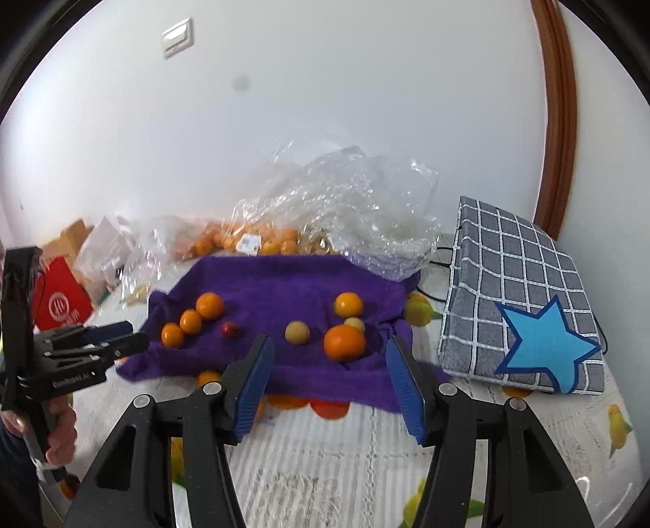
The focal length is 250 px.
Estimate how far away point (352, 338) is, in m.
0.237
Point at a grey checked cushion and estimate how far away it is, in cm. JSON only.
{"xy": [504, 259], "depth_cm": 31.0}
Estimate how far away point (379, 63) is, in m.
0.325
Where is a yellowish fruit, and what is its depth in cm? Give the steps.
Location: (296, 332)
Endpoints: (284, 333), (309, 333)
Size in the image = 309 - 284 = 25 px
Physical size: about 2.8 cm
Depth = focal length * physical size / size in the image = 250 * 2.8 / 25 = 28.0 cm
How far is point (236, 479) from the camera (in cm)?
15.1
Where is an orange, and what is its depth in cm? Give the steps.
Location: (344, 343)
Endpoints: (323, 343), (365, 343)
Size in the image = 365 - 323 = 42 px
Physical size: about 4.2 cm
Depth = focal length * physical size / size in the image = 250 * 4.2 / 42 = 25.0 cm
